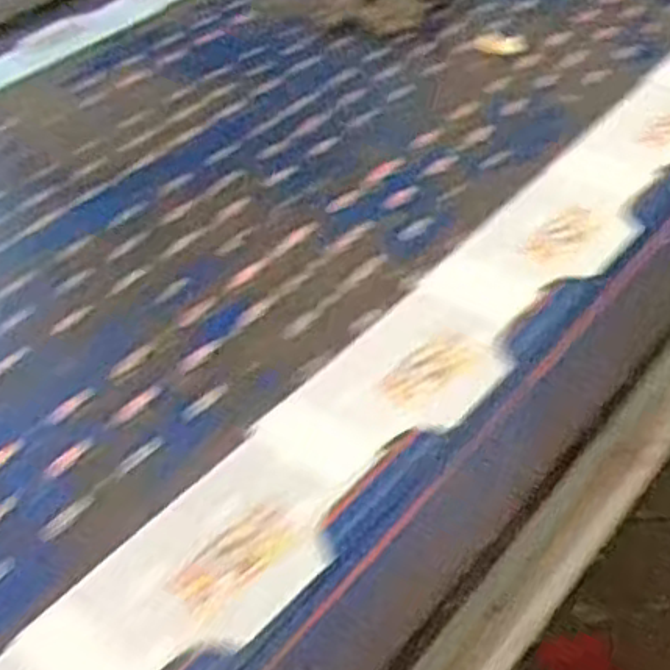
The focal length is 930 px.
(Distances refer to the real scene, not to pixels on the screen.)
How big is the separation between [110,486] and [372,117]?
0.638m

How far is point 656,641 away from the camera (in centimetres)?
160.7

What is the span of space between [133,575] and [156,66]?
92.2cm

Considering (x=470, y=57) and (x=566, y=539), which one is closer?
(x=566, y=539)

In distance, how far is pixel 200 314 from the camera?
0.929 m

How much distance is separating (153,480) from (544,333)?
0.372 meters

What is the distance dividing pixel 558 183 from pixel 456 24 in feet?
1.581

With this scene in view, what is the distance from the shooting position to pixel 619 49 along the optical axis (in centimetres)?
127.2

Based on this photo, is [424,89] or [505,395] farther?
[424,89]

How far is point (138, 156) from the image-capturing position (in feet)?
4.021

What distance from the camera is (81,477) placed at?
0.793 m

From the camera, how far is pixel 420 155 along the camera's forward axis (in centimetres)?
110.6

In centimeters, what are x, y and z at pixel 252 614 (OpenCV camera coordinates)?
(-5.9, 19.9, 67.1)

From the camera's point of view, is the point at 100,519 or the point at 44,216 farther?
the point at 44,216

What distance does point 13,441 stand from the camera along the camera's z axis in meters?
0.849

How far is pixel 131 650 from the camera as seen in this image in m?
0.661

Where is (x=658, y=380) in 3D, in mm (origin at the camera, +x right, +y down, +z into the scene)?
(277, 39, 789)

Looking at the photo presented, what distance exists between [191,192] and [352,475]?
0.513m

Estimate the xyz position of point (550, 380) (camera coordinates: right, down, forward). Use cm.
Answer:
(18.8, 3.9, 80.6)

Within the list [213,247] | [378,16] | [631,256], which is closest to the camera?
[631,256]

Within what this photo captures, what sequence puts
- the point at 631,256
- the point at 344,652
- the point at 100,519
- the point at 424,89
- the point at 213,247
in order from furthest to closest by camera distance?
the point at 424,89, the point at 213,247, the point at 631,256, the point at 100,519, the point at 344,652

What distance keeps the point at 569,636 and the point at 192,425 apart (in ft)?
3.414

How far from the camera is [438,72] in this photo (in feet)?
4.235
